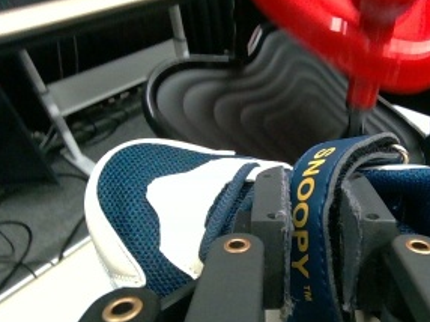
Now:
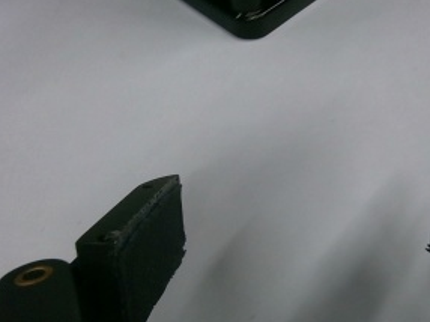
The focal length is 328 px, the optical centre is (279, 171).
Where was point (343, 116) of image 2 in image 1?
out of view
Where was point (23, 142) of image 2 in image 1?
out of view
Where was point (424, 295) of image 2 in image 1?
out of view
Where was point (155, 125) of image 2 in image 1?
out of view
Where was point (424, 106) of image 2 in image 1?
out of view
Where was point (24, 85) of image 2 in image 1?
out of view
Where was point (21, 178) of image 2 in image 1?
out of view
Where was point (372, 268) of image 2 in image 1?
out of view
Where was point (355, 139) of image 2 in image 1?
out of view
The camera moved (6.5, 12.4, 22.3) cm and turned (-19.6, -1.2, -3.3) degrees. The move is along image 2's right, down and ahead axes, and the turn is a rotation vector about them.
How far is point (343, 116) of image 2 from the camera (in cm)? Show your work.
In image 1: out of view, so can't triangulate
Depth ≈ 15.8 cm
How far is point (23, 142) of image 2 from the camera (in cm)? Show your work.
In image 1: out of view, so can't triangulate
Depth ≈ 15.0 cm
